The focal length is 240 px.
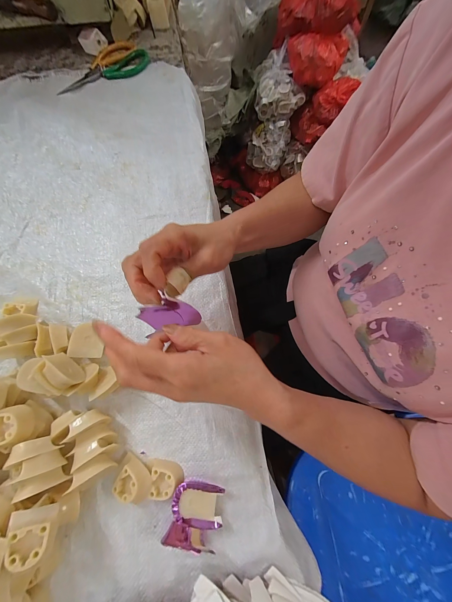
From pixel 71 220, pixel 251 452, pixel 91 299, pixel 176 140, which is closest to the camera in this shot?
pixel 251 452

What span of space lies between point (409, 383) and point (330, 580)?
52.2 centimetres

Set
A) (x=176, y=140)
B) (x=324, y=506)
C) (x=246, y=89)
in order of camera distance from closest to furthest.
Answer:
1. (x=176, y=140)
2. (x=324, y=506)
3. (x=246, y=89)

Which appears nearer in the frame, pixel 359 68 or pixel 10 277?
pixel 10 277

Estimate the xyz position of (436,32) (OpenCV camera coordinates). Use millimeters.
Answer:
(147, -188, 167)

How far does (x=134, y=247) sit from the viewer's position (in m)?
0.376

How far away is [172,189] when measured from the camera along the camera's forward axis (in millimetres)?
404

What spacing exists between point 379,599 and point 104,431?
61.5 cm

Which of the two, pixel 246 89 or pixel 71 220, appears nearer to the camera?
pixel 71 220

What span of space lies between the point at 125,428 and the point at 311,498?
0.423 meters

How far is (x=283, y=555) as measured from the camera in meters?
0.260

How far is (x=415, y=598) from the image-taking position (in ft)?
1.450

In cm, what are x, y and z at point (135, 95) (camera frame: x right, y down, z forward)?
(-17.7, -40.2, 46.6)

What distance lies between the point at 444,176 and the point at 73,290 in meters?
0.433

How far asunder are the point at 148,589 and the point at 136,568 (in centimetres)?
2.2

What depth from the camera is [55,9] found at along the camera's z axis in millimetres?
447

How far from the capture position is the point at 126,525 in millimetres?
269

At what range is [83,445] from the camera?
263 mm

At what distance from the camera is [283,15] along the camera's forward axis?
941 mm

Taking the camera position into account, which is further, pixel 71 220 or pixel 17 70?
pixel 17 70

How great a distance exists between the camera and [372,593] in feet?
1.471

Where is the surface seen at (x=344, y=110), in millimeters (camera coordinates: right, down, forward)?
(129, -207, 259)

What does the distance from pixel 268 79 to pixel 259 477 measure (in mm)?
1361
